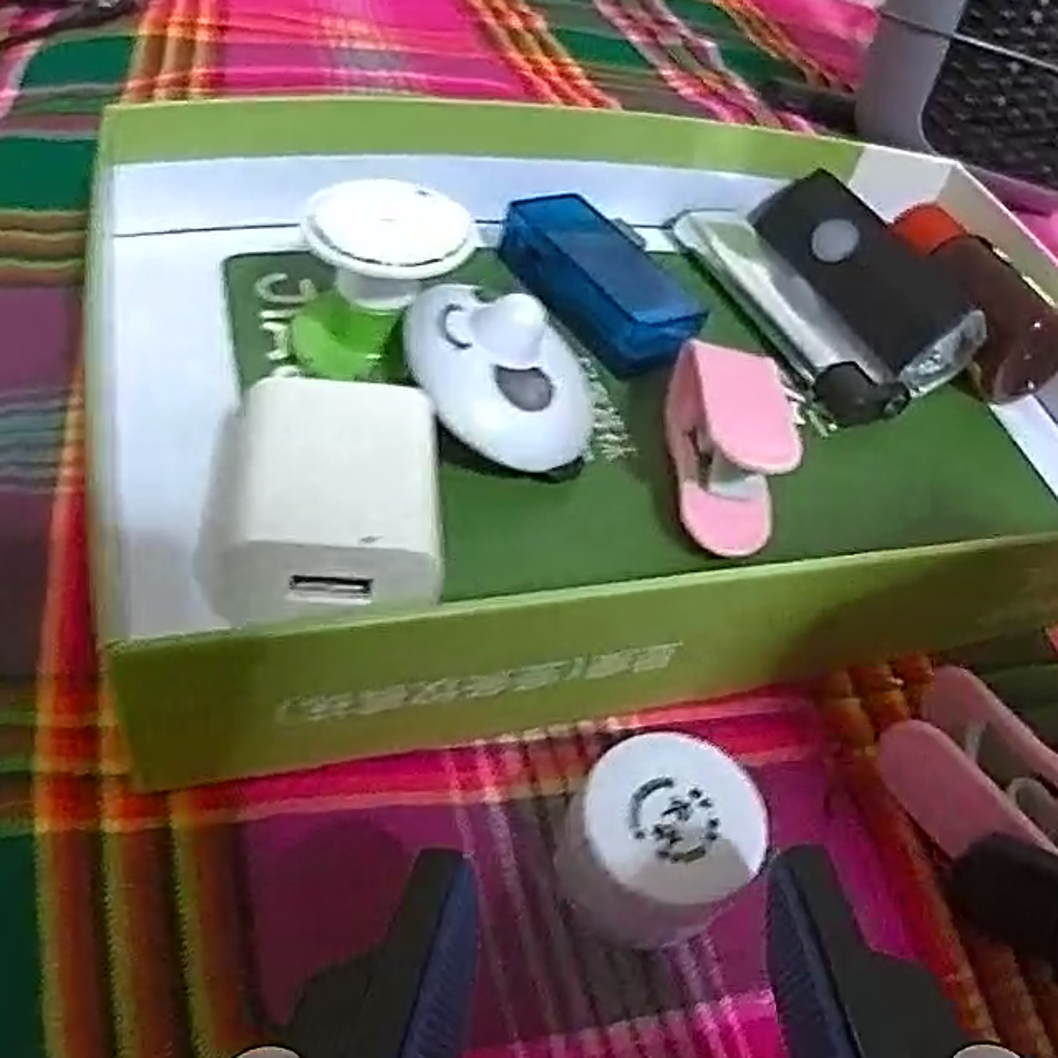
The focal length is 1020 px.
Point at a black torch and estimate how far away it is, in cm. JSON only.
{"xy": [858, 284], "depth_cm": 24.3}
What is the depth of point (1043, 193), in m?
0.351
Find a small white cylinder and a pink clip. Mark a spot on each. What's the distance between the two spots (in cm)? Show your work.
Small white cylinder: at (659, 839), depth ≈ 13.4 cm
Pink clip: at (728, 466), depth ≈ 18.5 cm
Difference across the image ≈ 5.9 cm
Depth difference = 18.5 − 13.4 = 5.1 cm
Straight-line distance = √(difference across the image² + depth difference²) = √(5.9² + 5.1²) = 7.8 cm
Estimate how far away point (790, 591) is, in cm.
15.0
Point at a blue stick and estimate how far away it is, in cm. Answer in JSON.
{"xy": [601, 276], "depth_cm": 21.4}
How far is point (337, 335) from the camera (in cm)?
19.2
